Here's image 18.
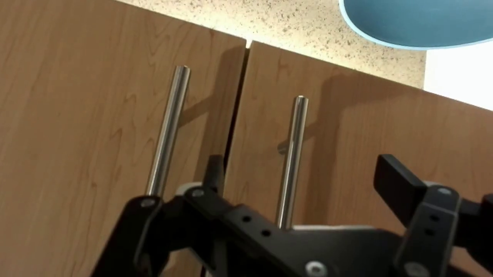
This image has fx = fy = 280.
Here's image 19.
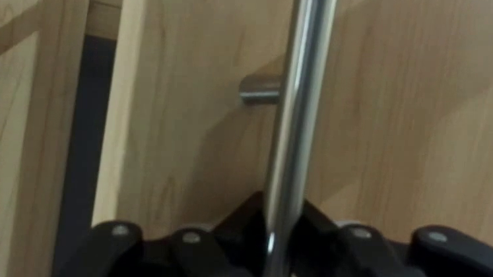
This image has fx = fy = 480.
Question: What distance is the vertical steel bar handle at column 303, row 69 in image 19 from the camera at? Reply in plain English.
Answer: The photo places the vertical steel bar handle at column 303, row 69 in image 19 at a depth of 0.137 m.

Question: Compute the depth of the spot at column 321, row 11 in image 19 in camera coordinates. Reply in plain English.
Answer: Relative to the camera, the spot at column 321, row 11 in image 19 sits at a depth of 0.135 m.

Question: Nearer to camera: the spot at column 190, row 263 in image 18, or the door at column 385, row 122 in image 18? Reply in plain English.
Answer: Of the two, the spot at column 190, row 263 in image 18 and the door at column 385, row 122 in image 18, the one nearest the camera is the spot at column 190, row 263 in image 18.

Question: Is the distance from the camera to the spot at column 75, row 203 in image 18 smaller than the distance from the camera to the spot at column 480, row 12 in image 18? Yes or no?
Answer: Yes

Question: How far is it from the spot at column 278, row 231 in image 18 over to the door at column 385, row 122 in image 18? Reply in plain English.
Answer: The segment joining the spot at column 278, row 231 in image 18 and the door at column 385, row 122 in image 18 has a length of 0.224 m.

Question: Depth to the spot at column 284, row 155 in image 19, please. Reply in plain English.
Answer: The photo places the spot at column 284, row 155 in image 19 at a depth of 0.141 m.

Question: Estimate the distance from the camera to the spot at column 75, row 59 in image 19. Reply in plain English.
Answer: The spot at column 75, row 59 in image 19 is at a depth of 0.226 m.

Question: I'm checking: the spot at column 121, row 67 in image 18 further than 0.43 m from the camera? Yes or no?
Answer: No

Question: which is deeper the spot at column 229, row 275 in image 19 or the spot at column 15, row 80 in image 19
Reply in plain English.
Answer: Between the spot at column 229, row 275 in image 19 and the spot at column 15, row 80 in image 19, the object deeper in the scene is the spot at column 15, row 80 in image 19.

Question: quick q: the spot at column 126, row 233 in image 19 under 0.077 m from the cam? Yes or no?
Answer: No

